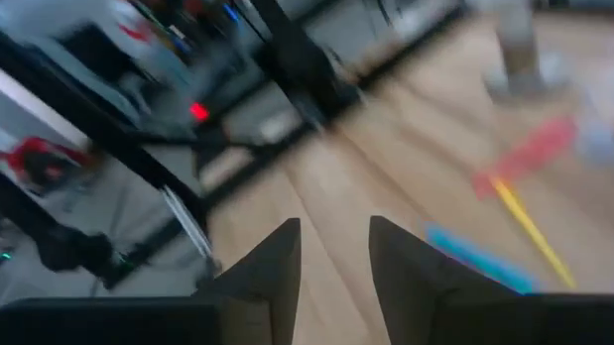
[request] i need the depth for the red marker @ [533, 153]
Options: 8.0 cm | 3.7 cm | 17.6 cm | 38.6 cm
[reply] 38.6 cm
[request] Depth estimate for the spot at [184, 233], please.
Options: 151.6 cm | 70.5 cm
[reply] 70.5 cm
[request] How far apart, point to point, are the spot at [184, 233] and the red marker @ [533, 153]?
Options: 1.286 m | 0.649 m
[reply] 0.649 m
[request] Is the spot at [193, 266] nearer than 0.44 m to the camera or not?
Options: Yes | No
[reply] No
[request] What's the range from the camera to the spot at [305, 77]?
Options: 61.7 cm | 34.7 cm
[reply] 61.7 cm
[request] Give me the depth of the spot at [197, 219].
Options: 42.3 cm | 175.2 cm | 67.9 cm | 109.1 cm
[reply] 67.9 cm
